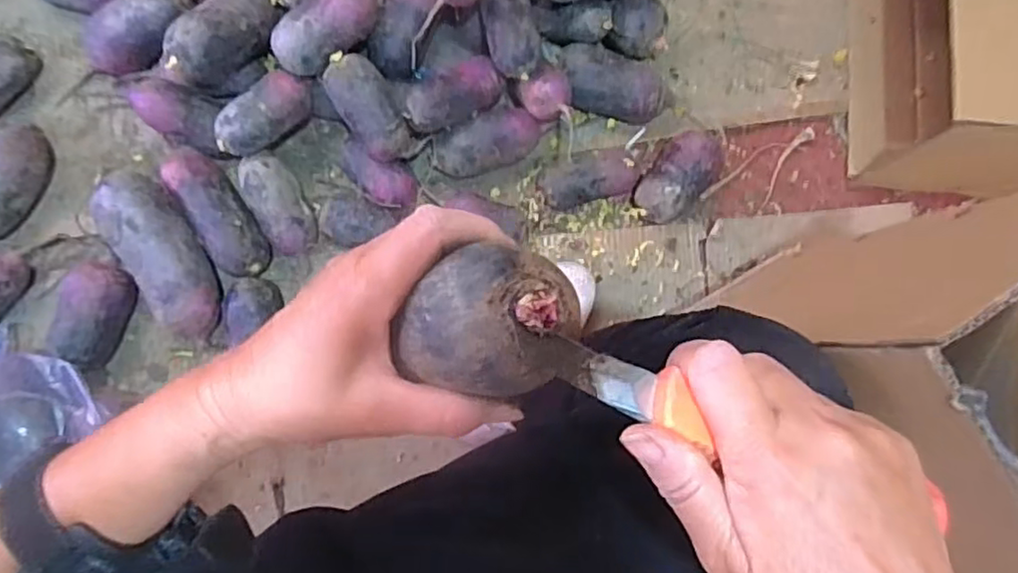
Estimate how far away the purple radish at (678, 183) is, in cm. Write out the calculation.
Edges: (718, 137), (642, 220)
Real size ≈ 14.0 cm
Size in pixels = sqrt((718 - 642)^2 + (220 - 137)^2) = 113 px
Focal length ≈ 670 px
Depth = focal length * real size / size in pixels = 670 * 14.0 / 113 = 83.0 cm
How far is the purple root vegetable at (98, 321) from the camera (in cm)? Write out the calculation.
Edges: (113, 263), (72, 364)
Real size ≈ 11.8 cm
Size in pixels = sqrt((113 - 72)^2 + (364 - 263)^2) = 109 px
Depth = focal length * real size / size in pixels = 670 * 11.8 / 109 = 72.5 cm
